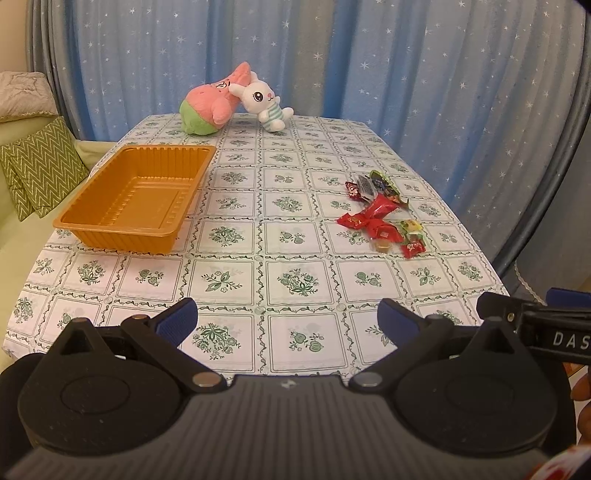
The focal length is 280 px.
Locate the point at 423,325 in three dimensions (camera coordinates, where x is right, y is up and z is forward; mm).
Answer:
(50, -34, 88)

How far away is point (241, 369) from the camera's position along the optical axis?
26.4 cm

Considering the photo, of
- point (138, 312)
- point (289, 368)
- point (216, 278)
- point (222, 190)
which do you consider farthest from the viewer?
point (222, 190)

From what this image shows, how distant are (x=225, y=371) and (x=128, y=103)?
1297 millimetres

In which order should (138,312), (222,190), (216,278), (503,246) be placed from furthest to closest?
(503,246), (222,190), (216,278), (138,312)

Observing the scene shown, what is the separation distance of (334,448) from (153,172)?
1.923 ft

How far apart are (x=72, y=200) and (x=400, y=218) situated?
58.8 cm

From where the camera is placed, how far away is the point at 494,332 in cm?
6.8

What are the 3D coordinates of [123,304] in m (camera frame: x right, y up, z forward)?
(-0.210, -0.091, 0.301)

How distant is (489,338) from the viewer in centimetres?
6.8

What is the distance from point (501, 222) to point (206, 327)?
4.635ft

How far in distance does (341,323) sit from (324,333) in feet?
0.09

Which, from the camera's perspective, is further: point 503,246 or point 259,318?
point 503,246

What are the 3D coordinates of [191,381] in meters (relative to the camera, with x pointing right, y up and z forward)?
(-0.024, -0.037, 0.058)

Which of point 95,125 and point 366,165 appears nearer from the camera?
point 366,165

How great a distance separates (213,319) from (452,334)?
10.99 inches

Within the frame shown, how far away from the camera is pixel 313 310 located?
33.1 cm

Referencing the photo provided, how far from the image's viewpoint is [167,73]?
0.93 meters

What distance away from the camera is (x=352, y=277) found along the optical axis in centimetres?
37.8

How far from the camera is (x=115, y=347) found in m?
0.08

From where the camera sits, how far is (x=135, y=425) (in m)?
0.04

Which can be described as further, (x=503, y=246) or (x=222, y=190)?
(x=503, y=246)

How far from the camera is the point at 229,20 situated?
795 mm
